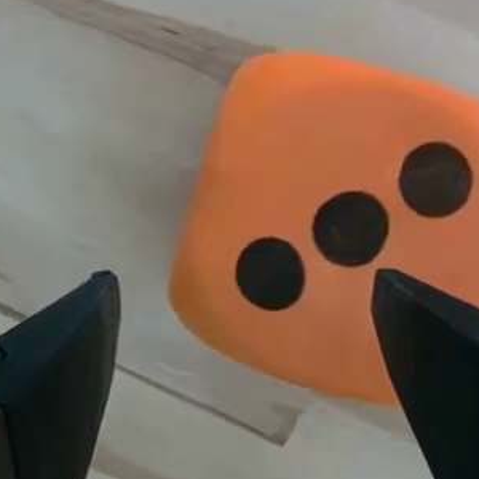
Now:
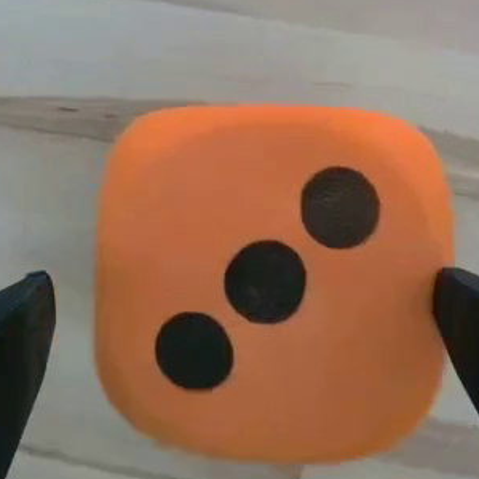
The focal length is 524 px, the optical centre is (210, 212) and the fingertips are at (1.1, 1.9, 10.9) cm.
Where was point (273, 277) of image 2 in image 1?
[358, 226]
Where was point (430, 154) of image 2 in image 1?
out of view
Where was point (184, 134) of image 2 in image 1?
[313, 77]
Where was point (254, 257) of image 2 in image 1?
[346, 205]
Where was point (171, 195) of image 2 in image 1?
[289, 128]
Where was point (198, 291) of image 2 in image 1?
[289, 222]
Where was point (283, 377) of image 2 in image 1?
[340, 312]
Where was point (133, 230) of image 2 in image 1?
[249, 152]
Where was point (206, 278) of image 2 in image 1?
[299, 213]
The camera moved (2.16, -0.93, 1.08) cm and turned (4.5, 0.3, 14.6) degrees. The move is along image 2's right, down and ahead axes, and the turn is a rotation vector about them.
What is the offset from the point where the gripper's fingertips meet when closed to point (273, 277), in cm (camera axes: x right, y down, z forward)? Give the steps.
In image 1: (358, 226)
Lens distortion: small
With the camera's turn undone = (358, 226) rotated by (-4.5, -0.3, -14.6) degrees = (359, 229)
Shift in x = 359 - 273 = 86 px
Pixels from centre = 359 - 210 = 149 px
Depth = (focal length * move right - pixels from centre * move ahead) / shift = (524 * 2.16 - 149 * 1.08) / 86 = (1131.84 - 160.92) / 86 = 970.92 / 86 = 11.3 cm
Right of the camera = (x - centre x) * depth / focal length = (273 - 210) * 11.3 / 524 = 1.4 cm
Down from the camera = (y - centre y) * depth / focal length = (277 - 212) * 11.3 / 524 = 1.4 cm
From the fingertips = (right, down, depth) - fingertips = (1.4, 1.4, 11.3) - (1.1, 1.9, 10.9) = (0.3, -0.5, 0.4) cm
Would closing now pinch that exact spot? maybe
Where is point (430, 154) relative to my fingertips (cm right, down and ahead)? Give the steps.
In image 1: out of view, so can't triangulate
Estimated depth: about 11.3 cm
Right of the camera = (x - centre x) * depth / focal length = (430 - 210) * 11.3 / 524 = 4.7 cm
Down from the camera = (y - centre y) * depth / focal length = (154 - 212) * 11.3 / 524 = -1.3 cm
From the fingertips = (right, down, depth) - fingertips = (4.7, -1.3, 11.3) - (1.1, 1.9, 10.9) = (3.6, -3.2, 0.4) cm
Would closing now pinch that exact spot? no
